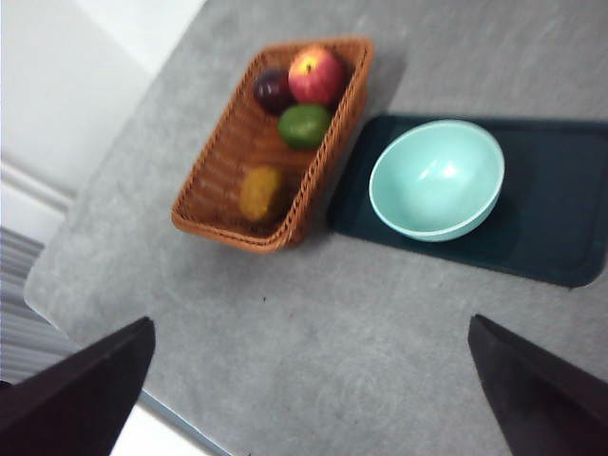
Question: Using depth, how far is the spot at (545, 199) from the spot at (551, 76)? I need it in centimeters. Spell it out.
Answer: Fourteen centimetres.

Question: Can you tell me whether the spot at (166, 347) or the spot at (551, 76) is closer to the camera?
Answer: The spot at (551, 76).

Question: Can you tell me which is farther away, the spot at (549, 123) or the spot at (124, 67)?
Answer: The spot at (124, 67).

Question: Say how far the spot at (25, 374) is from the spot at (166, 347). I need it in centimeters. Spell it out.
Answer: One hundred thirty-three centimetres.

Question: Nearer to camera: the spot at (25, 374), or the spot at (545, 199)?
Answer: The spot at (545, 199).

